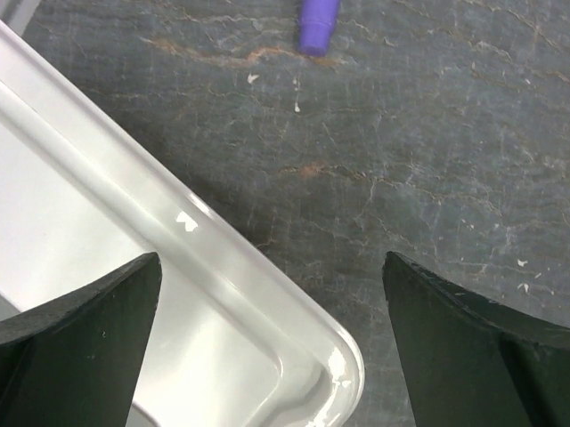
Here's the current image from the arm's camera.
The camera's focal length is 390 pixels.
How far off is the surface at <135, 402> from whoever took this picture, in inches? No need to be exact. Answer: 7 in
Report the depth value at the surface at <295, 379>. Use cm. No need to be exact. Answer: 19 cm
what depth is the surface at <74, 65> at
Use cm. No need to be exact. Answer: 32 cm
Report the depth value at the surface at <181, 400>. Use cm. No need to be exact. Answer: 18 cm
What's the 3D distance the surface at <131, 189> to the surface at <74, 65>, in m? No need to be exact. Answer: 0.21 m
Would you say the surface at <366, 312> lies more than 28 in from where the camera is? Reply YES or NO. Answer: NO
